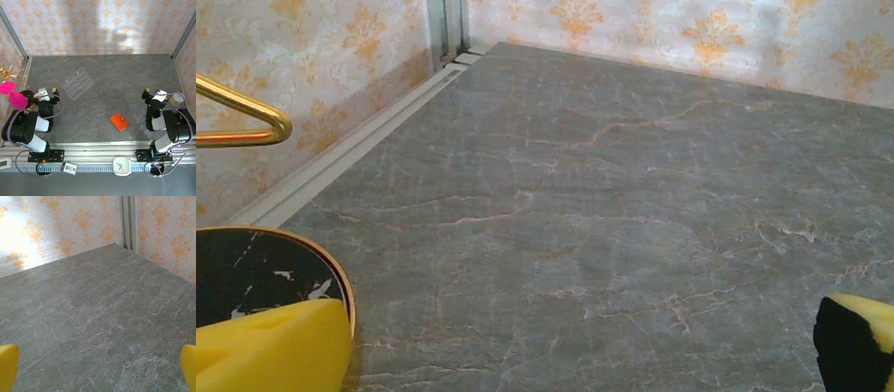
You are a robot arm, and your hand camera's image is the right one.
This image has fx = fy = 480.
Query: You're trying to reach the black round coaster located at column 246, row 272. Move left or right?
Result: Left, I think.
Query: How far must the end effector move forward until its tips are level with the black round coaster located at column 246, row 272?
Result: Estimated 9.6 centimeters.
